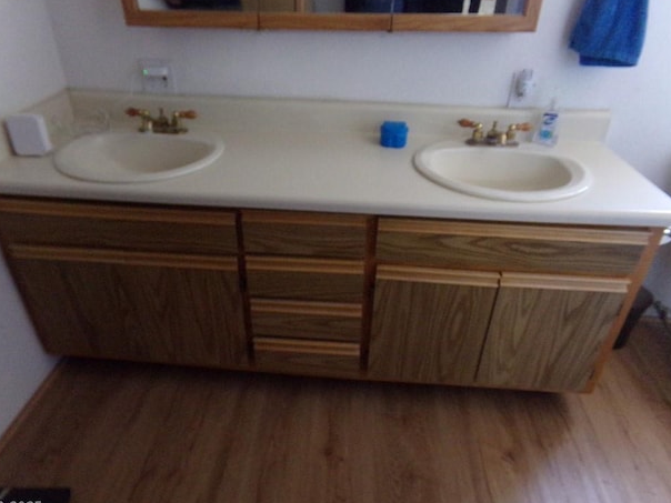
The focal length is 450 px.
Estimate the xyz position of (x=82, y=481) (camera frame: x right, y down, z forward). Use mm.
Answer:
(-756, 688, 1318)

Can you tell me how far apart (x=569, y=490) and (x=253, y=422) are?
99cm

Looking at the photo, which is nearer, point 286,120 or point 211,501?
point 211,501

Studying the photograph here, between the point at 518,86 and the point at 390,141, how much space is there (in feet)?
1.55

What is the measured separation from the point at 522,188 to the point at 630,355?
0.92m

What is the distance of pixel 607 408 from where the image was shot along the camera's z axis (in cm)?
159

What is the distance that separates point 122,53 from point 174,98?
0.22 meters

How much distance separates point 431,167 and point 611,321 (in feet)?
2.24

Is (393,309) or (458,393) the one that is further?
(458,393)

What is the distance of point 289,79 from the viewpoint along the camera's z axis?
5.12ft

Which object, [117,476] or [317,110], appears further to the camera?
[317,110]

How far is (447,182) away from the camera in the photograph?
123 centimetres

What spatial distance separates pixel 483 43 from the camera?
57.7 inches

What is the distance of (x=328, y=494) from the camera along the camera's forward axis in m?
1.31

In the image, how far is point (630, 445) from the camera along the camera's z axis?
57.8 inches

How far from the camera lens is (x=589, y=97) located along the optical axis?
153cm

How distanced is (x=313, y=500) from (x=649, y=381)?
4.39ft

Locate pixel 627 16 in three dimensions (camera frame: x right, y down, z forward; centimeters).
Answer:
(85, -68, 132)

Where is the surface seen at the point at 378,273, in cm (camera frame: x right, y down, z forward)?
(12, 6, 128)

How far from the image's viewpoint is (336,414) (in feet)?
5.04

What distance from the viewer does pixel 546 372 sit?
56.2 inches
